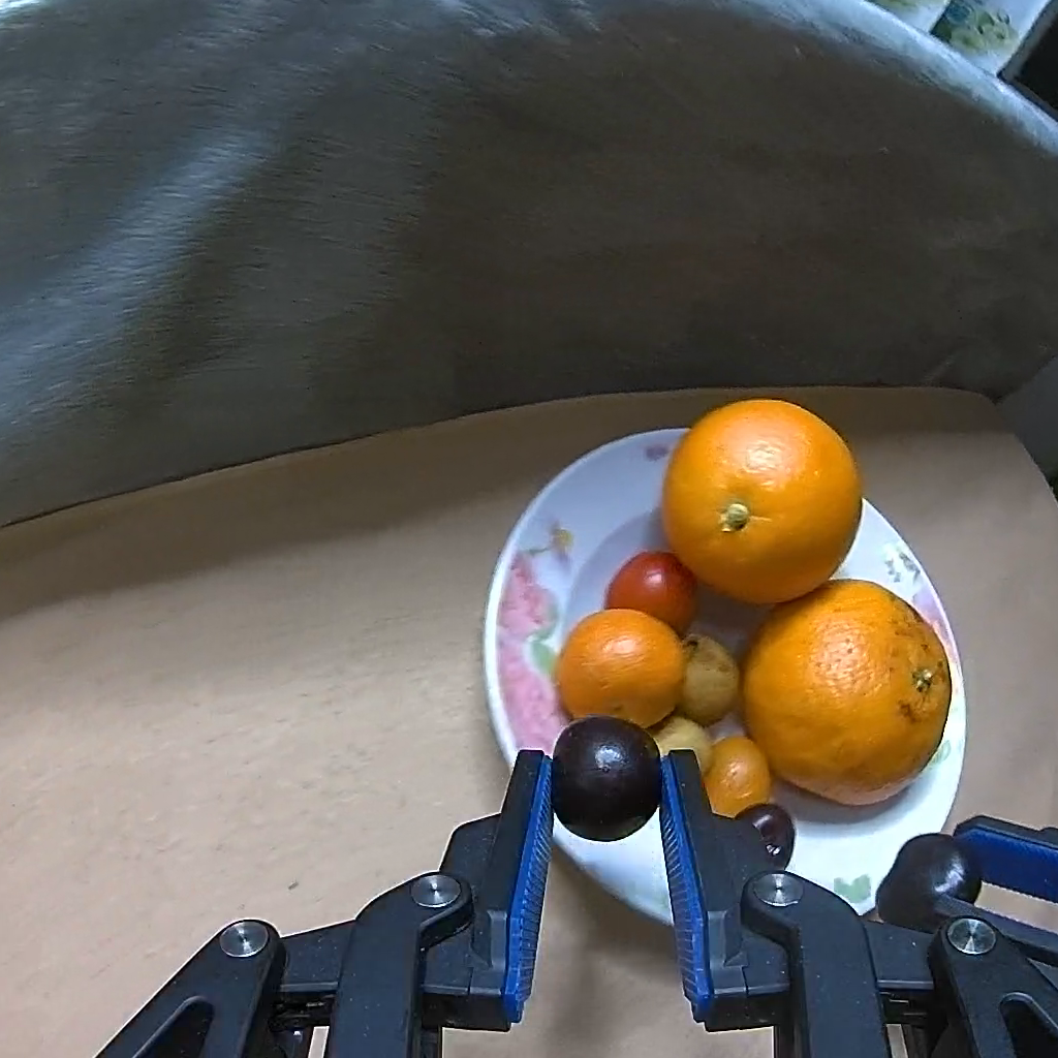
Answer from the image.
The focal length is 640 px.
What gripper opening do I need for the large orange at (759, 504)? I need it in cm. ~5.8 cm
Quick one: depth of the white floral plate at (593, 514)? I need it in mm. ~208 mm
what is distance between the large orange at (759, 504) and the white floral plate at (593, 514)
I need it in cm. ~6.3 cm
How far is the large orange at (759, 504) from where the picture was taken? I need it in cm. ~16.4 cm
